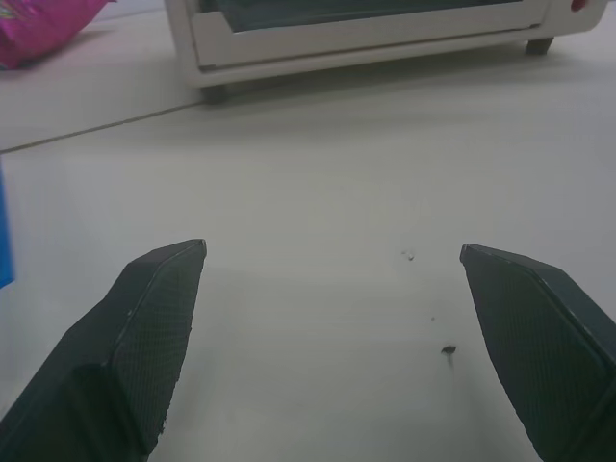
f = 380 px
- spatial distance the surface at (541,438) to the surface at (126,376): 73 millimetres
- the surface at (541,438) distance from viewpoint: 68 millimetres
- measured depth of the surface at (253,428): 95 millimetres
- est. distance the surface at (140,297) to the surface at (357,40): 213 millimetres
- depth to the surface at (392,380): 104 millimetres
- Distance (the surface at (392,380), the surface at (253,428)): 39 millimetres
